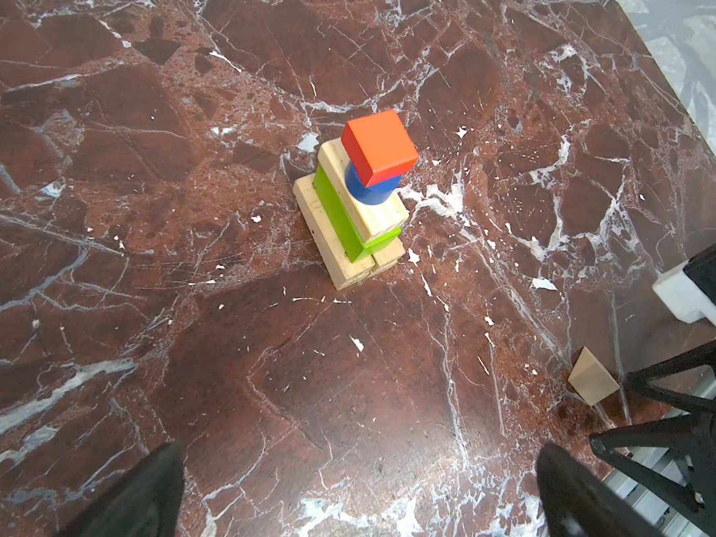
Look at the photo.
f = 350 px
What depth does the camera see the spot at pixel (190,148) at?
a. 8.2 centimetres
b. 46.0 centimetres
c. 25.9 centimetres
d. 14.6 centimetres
c.
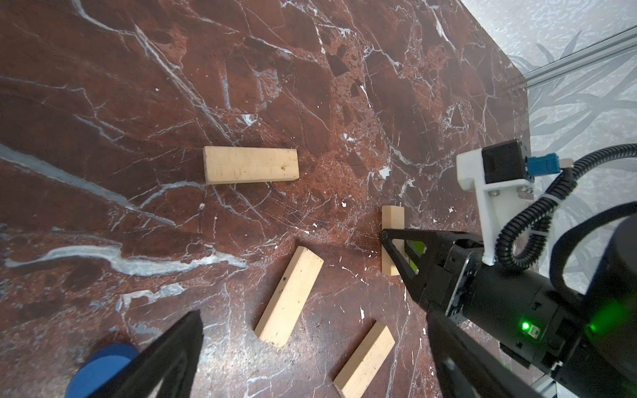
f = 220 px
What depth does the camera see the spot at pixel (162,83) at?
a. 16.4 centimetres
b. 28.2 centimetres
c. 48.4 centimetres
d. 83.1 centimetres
a.
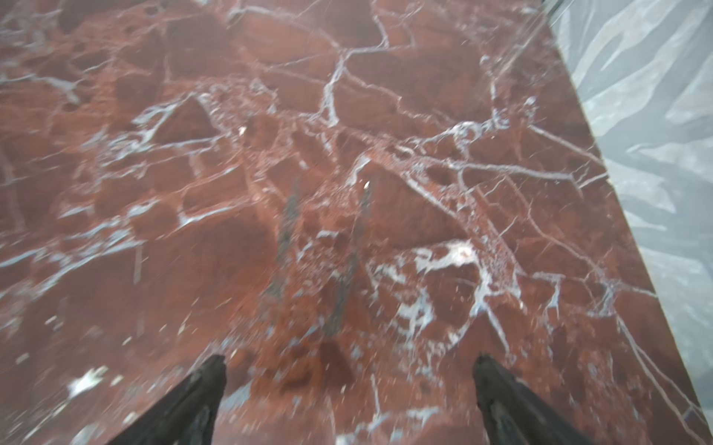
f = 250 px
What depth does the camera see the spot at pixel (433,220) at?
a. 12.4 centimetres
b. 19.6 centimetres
b.
